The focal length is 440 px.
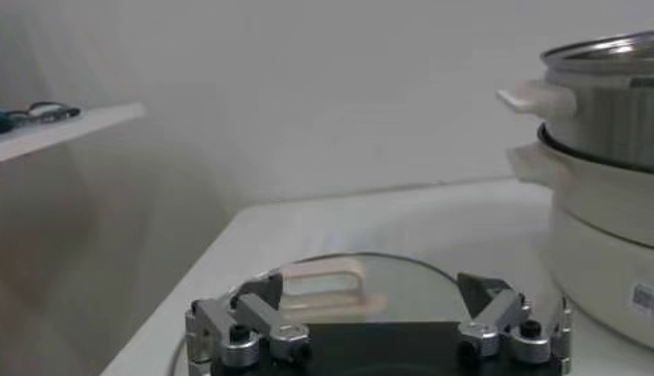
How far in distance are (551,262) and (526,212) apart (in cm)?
18.2

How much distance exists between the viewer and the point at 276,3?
681 millimetres

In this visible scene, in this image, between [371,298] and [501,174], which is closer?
[371,298]

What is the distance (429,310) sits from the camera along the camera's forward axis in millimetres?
416

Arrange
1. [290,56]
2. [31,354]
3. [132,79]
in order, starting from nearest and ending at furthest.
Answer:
[290,56] < [132,79] < [31,354]

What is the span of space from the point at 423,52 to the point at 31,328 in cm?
98.9

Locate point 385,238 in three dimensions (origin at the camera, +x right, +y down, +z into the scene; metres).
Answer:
(0.078, 0.067, 0.584)

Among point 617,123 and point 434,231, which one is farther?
point 434,231

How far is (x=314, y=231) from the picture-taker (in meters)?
0.641

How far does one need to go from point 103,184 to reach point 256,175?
0.977ft

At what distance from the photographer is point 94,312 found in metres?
0.936

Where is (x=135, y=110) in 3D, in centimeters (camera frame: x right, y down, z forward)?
(-27.6, -11.3, 64.2)

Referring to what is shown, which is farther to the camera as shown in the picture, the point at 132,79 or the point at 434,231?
the point at 132,79

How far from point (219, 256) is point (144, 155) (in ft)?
0.995

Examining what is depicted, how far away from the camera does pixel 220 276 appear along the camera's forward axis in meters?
0.555

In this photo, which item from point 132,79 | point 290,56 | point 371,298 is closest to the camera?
point 371,298

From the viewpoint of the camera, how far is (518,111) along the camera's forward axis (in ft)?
1.090

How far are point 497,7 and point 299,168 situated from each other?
403 millimetres

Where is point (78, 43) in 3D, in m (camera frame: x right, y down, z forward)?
(-0.421, -0.245, 0.753)

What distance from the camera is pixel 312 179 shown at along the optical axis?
767 mm

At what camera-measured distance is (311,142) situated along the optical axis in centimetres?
74.5

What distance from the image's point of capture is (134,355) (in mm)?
435

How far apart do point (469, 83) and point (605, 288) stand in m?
0.422
